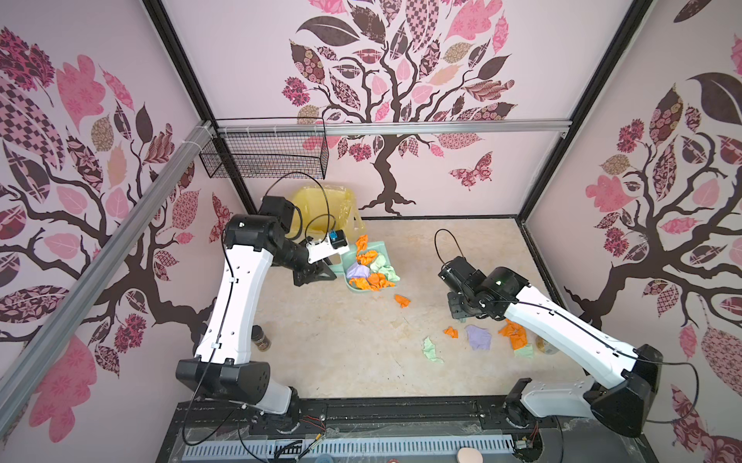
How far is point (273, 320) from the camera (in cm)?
94.4
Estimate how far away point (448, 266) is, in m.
0.594
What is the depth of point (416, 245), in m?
1.137
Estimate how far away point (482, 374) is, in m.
0.836
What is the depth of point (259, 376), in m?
0.463
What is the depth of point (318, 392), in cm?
80.4
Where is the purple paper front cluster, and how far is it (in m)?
(480, 338), 0.892 m
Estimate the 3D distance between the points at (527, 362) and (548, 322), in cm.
47.4
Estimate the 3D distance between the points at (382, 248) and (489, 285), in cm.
31.4
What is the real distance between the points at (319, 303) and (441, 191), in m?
0.677
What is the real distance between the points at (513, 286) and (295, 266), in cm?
43.0
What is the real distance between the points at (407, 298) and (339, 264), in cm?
37.3
